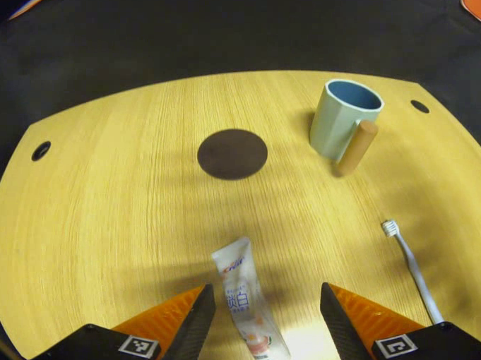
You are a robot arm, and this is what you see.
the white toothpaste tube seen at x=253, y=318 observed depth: 14.9 centimetres
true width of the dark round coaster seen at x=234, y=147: 8.1 centimetres
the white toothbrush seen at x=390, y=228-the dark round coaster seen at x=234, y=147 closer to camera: the white toothbrush
